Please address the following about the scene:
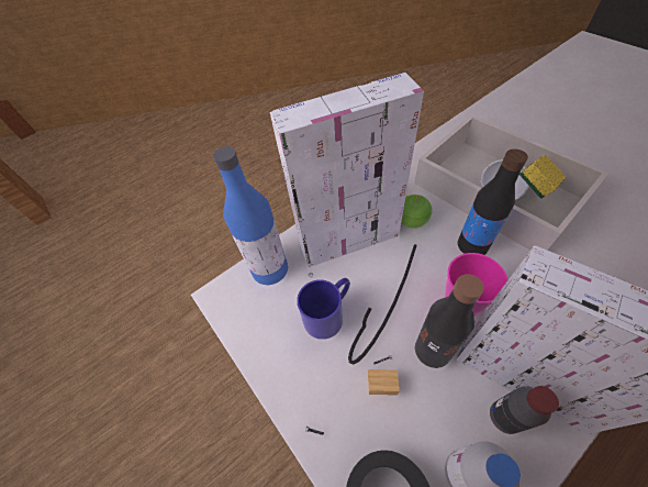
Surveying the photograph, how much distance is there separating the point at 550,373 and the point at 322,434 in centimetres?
32.6

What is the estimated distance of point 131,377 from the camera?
150.5 cm

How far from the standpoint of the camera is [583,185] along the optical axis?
0.724m

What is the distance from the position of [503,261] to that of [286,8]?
2.346 m

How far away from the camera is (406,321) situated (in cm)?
61.9

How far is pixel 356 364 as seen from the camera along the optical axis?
582 mm

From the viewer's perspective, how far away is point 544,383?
468 mm

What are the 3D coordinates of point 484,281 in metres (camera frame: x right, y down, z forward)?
(0.281, 0.067, 0.606)

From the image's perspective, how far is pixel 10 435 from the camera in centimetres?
140.2

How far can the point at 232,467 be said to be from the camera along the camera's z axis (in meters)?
1.285

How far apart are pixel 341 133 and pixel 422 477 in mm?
463

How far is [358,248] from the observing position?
70.9 centimetres

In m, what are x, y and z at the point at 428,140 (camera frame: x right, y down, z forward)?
(0.270, -0.266, 0.891)

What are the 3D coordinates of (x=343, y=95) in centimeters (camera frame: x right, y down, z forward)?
(2.6, -20.1, 46.6)

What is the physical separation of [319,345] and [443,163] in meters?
0.529

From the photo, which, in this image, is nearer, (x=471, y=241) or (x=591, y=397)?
(x=591, y=397)

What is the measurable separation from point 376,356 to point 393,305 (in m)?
0.099

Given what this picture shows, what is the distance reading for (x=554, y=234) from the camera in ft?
2.042

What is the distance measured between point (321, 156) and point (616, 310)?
36.8cm
